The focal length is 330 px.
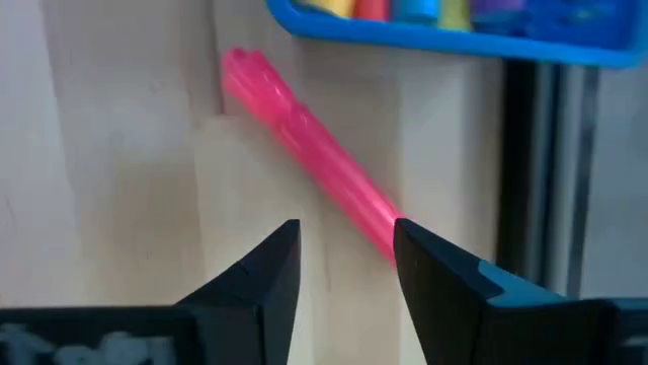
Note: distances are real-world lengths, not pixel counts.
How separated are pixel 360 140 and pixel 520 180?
89 millimetres

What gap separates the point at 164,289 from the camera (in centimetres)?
14.8

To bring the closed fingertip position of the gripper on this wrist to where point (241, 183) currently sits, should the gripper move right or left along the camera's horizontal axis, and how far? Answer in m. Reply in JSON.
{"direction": "left", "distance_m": 0.047}

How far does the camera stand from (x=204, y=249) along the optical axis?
0.150m

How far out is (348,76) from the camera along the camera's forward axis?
5.91 inches

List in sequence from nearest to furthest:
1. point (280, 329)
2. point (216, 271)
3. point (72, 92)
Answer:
point (280, 329) → point (72, 92) → point (216, 271)

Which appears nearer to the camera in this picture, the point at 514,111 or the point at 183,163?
the point at 183,163

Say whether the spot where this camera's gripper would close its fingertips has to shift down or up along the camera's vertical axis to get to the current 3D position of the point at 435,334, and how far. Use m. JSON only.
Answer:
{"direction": "down", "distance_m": 0.018}

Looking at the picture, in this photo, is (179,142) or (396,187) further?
(396,187)

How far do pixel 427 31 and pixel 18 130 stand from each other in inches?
6.00

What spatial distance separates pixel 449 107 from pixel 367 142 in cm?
4.6

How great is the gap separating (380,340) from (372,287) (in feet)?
0.106

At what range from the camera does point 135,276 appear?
0.144 m

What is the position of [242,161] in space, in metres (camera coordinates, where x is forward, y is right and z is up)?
(0.149, -0.036, 0.008)

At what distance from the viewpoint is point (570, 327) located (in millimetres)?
42

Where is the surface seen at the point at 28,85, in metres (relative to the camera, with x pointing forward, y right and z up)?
(0.124, -0.112, 0.036)

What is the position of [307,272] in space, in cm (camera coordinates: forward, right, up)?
(16.5, -0.7, -4.6)

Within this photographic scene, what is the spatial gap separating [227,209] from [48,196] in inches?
2.75

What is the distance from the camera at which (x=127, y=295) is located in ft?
0.474

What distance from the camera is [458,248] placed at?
84 mm

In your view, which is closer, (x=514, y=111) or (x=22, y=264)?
(x=22, y=264)

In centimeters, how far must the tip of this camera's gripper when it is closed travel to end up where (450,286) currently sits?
4.2

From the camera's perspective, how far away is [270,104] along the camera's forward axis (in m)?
0.139

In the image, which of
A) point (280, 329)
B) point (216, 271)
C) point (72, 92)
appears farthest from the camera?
point (216, 271)

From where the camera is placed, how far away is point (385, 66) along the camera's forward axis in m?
0.153

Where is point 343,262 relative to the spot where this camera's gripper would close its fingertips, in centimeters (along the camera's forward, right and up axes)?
(6.1, 0.1, -2.4)
